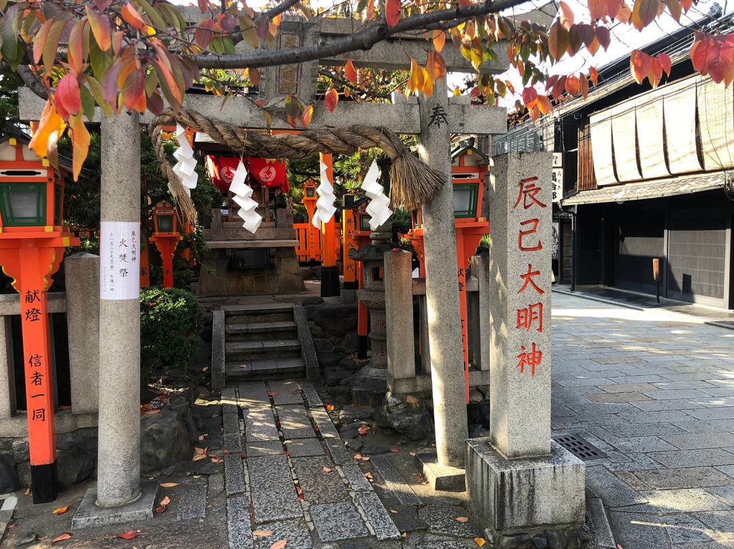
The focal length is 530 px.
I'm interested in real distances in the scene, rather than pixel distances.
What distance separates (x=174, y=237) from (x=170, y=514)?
706 centimetres

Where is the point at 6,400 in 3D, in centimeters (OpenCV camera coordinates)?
(-369, 129, 546)

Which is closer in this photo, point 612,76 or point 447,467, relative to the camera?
point 447,467

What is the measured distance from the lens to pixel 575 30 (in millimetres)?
3576

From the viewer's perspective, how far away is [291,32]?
5.09 m

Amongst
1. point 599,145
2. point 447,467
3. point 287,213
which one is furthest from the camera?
point 599,145

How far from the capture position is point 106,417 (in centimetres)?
480

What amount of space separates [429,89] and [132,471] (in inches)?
170

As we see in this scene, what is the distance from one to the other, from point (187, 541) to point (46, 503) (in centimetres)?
171

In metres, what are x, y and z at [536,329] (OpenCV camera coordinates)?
(1.49, 0.48, 4.70)

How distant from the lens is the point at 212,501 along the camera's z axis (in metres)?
5.18

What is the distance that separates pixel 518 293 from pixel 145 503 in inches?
153

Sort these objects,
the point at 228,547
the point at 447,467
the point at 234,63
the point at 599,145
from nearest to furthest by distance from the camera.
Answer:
the point at 234,63 → the point at 228,547 → the point at 447,467 → the point at 599,145

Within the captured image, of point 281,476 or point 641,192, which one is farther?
point 641,192

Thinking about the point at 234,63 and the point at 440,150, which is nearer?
the point at 234,63

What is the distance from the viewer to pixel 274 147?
4.81 m

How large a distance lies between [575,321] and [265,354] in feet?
31.5

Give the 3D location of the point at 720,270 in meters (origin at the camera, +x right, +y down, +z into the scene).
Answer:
(10.16, -0.11, 15.34)

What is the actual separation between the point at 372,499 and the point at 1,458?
3.73m

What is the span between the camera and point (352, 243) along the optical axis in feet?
43.9

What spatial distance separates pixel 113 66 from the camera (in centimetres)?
238

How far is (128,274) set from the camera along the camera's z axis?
4.81 meters

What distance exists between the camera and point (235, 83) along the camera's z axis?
20.0 ft
